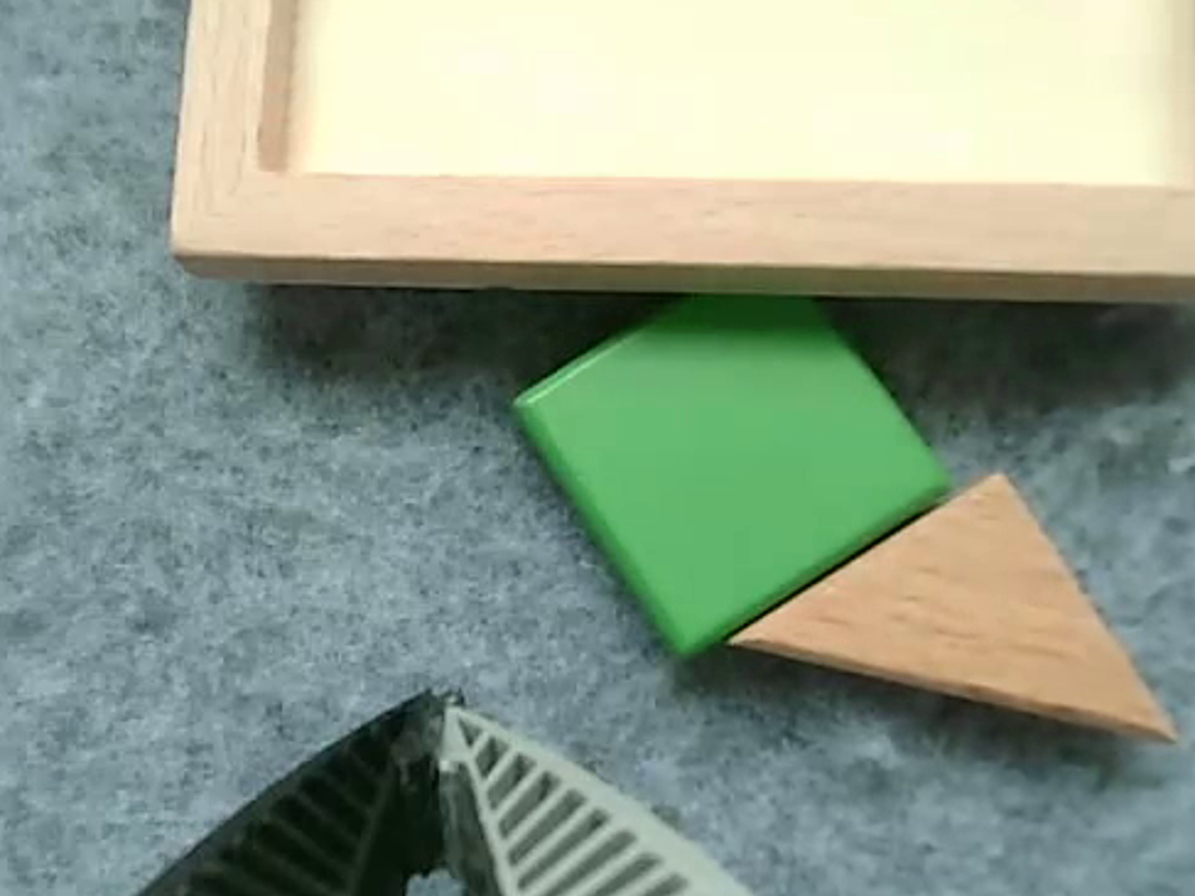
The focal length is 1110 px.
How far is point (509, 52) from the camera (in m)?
0.128
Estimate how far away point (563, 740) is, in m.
0.132
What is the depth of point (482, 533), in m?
0.134
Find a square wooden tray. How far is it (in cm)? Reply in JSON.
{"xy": [1007, 136], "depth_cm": 12.6}
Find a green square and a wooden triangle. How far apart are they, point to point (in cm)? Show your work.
Green square: pixel (730, 452), depth: about 12.2 cm
Wooden triangle: pixel (965, 602), depth: about 11.8 cm
Difference across the image: about 2.9 cm
Depth difference = 12.2 - 11.8 = 0.4 cm
Distance = sqrt(difference across the image^2 + depth difference^2) = sqrt(2.9^2 + 0.4^2) = 2.9 cm
